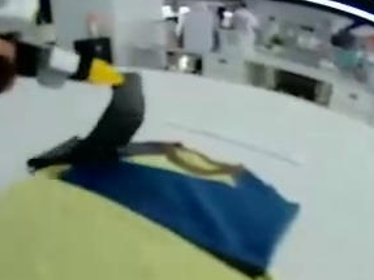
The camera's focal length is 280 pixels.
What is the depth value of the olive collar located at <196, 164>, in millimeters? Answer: Roughly 428 millimeters.
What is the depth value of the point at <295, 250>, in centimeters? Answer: Roughly 28.2 centimeters.
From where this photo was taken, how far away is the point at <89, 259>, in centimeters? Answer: Roughly 23.6 centimeters.
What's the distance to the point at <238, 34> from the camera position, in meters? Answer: Roughly 2.416 meters.
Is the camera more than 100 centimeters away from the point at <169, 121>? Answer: No.
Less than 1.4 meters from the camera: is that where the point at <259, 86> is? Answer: No.
